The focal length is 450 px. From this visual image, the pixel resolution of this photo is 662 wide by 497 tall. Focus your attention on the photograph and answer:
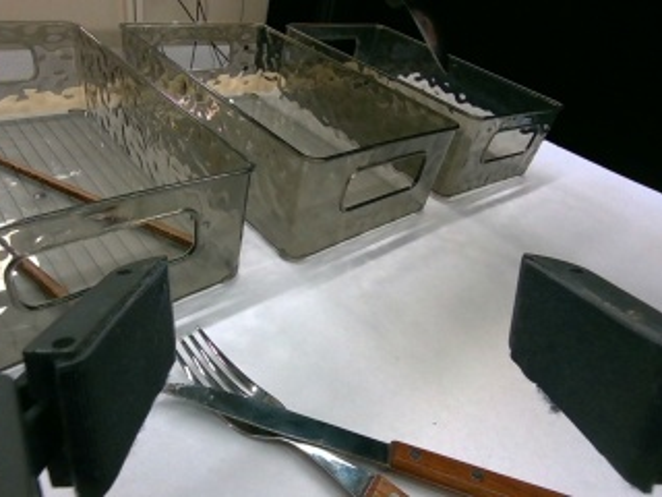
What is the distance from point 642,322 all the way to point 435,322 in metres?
0.212

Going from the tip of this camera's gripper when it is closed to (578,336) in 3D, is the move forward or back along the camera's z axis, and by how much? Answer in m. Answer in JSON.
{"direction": "back", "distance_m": 0.034}

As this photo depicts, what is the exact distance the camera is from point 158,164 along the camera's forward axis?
0.311 meters

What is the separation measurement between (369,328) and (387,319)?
1.6cm

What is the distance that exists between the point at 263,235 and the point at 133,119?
0.130 meters

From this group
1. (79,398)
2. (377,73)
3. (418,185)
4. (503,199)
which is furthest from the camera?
(503,199)

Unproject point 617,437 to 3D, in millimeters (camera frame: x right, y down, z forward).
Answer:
(46, 30, 73)

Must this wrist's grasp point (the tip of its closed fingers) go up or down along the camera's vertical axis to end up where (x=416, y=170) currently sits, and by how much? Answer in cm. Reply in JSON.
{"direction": "up", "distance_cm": 6.7}

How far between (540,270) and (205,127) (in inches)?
8.26

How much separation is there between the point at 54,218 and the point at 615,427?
0.603 ft

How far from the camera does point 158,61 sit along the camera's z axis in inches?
13.46

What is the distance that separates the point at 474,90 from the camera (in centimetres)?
50.9

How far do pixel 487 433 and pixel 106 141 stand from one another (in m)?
0.346

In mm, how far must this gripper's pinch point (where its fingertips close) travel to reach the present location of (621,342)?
59

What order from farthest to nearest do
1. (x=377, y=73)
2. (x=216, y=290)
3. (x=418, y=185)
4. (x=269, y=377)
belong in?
1. (x=377, y=73)
2. (x=418, y=185)
3. (x=216, y=290)
4. (x=269, y=377)

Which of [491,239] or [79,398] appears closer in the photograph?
[79,398]

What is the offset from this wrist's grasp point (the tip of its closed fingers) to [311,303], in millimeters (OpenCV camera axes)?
(-16, 25, 156)

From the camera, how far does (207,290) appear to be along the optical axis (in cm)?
25.9

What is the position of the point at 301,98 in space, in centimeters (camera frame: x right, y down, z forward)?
(-3.2, -15.6, 46.7)

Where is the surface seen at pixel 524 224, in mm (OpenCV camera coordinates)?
(170, -21, 403)

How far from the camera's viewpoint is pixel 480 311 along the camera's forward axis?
0.298 m

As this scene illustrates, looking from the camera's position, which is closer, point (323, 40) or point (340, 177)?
point (340, 177)

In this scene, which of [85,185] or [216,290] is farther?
[85,185]

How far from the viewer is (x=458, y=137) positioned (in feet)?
1.222

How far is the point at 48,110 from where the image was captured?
37.6 cm

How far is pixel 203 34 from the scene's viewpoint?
0.435 m

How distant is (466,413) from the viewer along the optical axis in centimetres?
23.1
